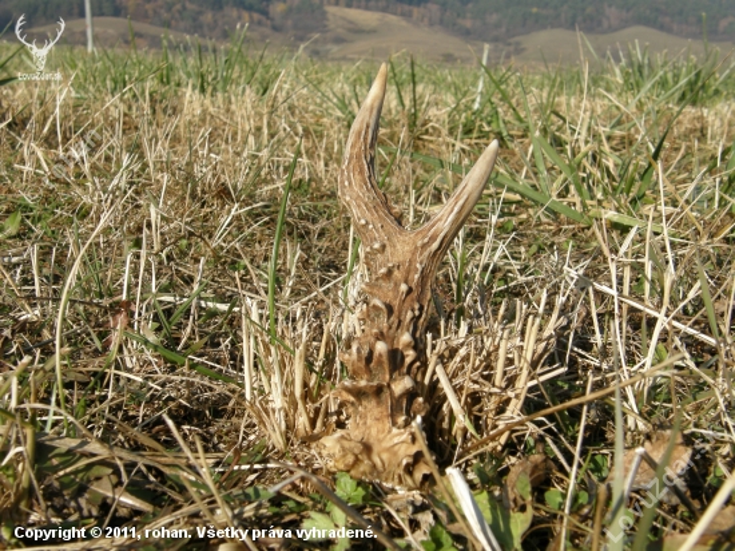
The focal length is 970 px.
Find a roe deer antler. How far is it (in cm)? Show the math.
Pixel: (392, 309)
Edges: (376, 478), (384, 64)
Apparent size = √((384 - 376)² + (478 - 64)²) = 414 px
Real size ≈ 18.7 cm
Distance = focal length · real size / apparent size = 970 · 18.7 / 414 = 43.8 cm
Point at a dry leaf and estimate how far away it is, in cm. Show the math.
Pixel: (528, 471)
Edges: (507, 498), (545, 456)
Apparent size = √((545 - 507)² + (498 - 456)²) = 57 px
Real size ≈ 2.6 cm
Distance = focal length · real size / apparent size = 970 · 2.6 / 57 = 44.2 cm
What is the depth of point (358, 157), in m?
0.438
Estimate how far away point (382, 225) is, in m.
0.439
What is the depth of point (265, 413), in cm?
47.2
